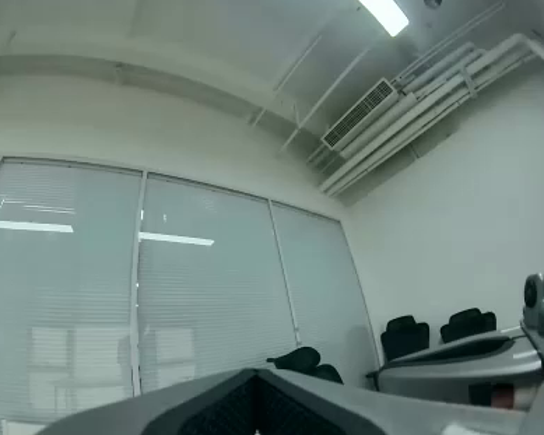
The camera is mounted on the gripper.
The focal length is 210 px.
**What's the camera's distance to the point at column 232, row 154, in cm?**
Somewhere near 200.2 cm.

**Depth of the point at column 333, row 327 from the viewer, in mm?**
1562 mm, roughly.

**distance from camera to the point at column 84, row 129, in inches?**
Close to 48.4 in.

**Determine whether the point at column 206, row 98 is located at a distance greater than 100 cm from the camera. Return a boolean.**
True

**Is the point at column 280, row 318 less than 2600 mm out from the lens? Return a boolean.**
True

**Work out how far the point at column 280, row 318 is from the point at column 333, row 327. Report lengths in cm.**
Estimated: 56.0 cm.

